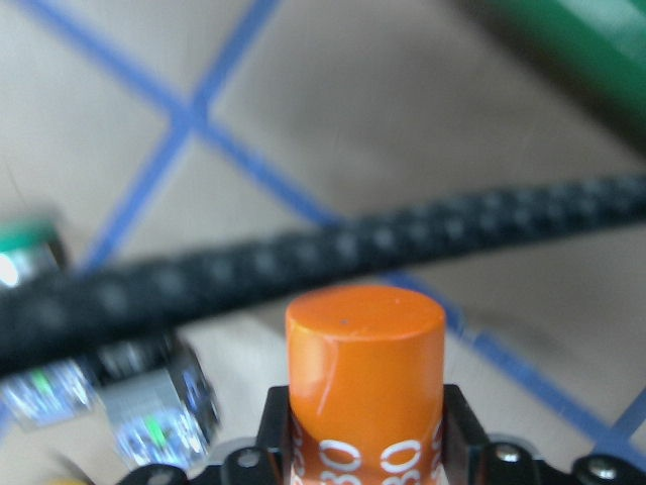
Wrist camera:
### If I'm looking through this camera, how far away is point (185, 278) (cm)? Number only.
20.3

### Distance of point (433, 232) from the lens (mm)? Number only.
206

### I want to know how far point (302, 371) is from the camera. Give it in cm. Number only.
13.3

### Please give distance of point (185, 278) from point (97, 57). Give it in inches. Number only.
4.1

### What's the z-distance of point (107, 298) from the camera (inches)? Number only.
7.0

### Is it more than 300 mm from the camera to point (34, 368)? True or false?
False

